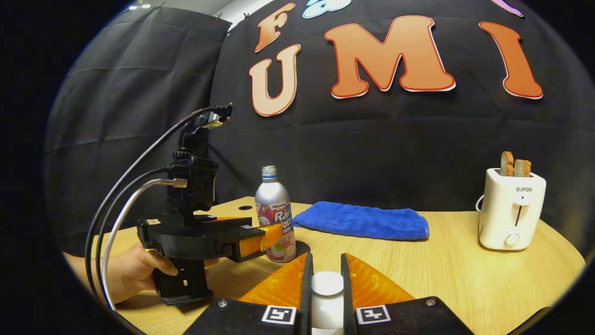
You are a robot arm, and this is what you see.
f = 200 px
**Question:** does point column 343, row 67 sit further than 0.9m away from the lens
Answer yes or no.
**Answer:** No

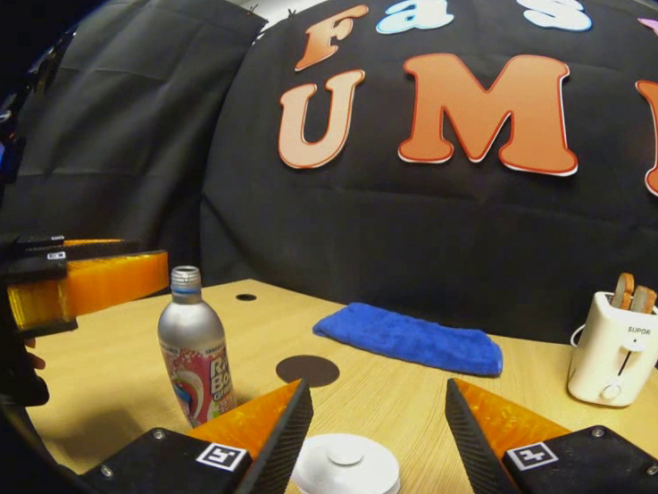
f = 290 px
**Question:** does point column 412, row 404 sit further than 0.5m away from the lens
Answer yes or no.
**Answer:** No

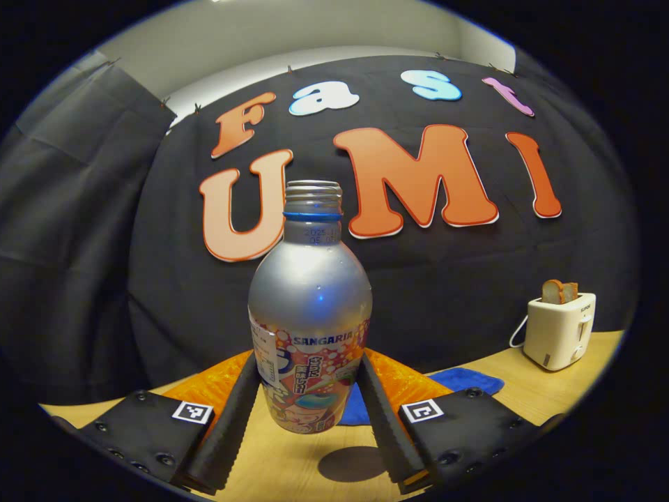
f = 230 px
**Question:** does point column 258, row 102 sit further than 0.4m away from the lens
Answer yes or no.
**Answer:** Yes

